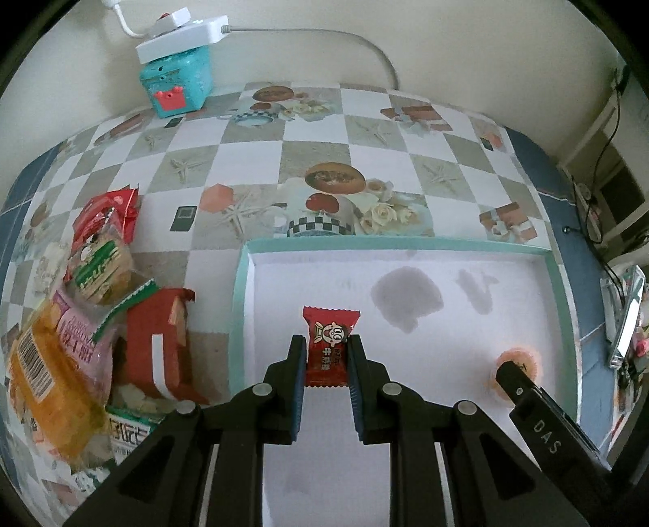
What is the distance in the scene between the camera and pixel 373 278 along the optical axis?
172 mm

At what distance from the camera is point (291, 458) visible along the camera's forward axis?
0.125 meters

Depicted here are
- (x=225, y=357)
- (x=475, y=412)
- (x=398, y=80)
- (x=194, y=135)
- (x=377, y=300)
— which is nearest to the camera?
(x=475, y=412)

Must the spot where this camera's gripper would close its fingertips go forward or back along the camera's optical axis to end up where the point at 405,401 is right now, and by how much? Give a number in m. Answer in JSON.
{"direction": "back", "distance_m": 0.064}

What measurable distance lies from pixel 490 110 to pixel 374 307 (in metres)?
0.432

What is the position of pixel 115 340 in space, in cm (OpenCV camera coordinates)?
(-14.9, 4.4, 12.8)

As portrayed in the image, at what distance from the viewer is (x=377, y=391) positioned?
2.92 inches

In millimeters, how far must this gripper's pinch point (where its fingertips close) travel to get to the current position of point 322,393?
38

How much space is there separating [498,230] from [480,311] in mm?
97

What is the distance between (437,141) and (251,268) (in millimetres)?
258

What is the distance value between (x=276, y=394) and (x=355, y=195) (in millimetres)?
171

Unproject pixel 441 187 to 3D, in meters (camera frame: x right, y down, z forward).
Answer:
(0.116, -0.091, 0.215)

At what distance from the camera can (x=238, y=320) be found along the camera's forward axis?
13.0 cm

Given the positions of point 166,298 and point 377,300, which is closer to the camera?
point 166,298

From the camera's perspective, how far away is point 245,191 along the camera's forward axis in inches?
7.53

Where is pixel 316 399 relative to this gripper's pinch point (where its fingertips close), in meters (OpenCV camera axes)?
(-0.004, 0.040, 0.010)

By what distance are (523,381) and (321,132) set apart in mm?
279

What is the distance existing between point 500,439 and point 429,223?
0.183 meters

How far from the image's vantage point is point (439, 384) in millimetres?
150

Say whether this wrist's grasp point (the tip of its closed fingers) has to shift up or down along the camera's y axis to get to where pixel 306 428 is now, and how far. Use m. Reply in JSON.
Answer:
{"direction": "down", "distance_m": 0.057}

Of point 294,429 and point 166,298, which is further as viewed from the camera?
point 166,298

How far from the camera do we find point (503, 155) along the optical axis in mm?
262

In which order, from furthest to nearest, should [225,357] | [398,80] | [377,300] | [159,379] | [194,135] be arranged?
[398,80]
[194,135]
[377,300]
[225,357]
[159,379]

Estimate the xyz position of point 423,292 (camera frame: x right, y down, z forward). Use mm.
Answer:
(73, 10, 173)

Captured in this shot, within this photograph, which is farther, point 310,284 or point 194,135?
point 194,135

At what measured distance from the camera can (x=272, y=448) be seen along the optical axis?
0.127 metres

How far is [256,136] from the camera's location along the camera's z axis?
217 millimetres
